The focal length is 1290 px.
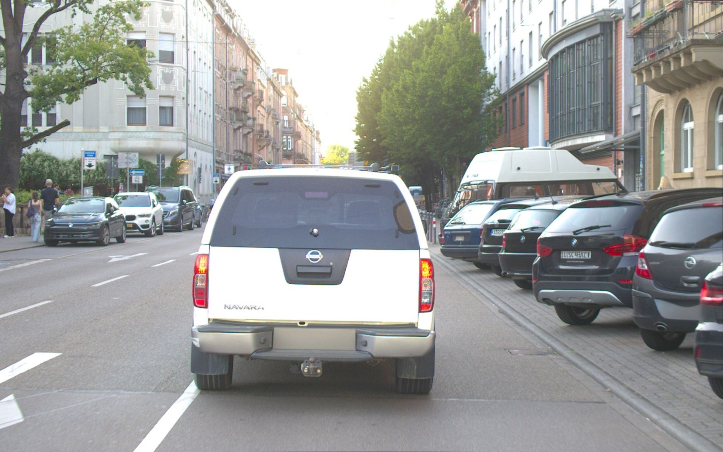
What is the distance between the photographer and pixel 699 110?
3376 cm

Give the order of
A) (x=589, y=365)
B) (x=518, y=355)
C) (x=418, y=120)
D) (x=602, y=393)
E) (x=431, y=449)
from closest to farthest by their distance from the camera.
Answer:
(x=431, y=449), (x=602, y=393), (x=589, y=365), (x=518, y=355), (x=418, y=120)

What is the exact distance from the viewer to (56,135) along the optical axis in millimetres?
60882

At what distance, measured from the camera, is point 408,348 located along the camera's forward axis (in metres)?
8.76

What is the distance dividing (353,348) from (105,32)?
54.1m

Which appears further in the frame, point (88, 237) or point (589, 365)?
point (88, 237)

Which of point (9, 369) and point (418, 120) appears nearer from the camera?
point (9, 369)

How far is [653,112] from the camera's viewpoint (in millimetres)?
39249

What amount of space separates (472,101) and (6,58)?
24162mm

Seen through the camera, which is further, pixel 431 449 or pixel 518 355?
pixel 518 355

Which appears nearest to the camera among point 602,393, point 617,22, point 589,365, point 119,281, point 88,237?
point 602,393

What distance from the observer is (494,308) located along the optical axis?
18455mm

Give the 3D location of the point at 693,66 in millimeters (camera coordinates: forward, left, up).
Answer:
(30302, -7851, 3613)

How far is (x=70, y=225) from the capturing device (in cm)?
3729

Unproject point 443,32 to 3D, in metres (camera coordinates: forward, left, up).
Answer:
(76.28, -4.95, 11.10)

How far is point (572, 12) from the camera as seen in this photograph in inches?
2216

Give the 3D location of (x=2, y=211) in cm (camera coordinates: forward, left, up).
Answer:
(3885, 1074, 30)

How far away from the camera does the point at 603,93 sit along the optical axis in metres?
45.3

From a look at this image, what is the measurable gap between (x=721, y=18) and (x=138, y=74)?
36210mm

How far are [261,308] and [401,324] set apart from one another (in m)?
0.97

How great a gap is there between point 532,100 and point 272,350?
63.5m

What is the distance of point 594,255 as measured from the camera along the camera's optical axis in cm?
1430

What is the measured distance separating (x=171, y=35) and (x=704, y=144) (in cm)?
4659
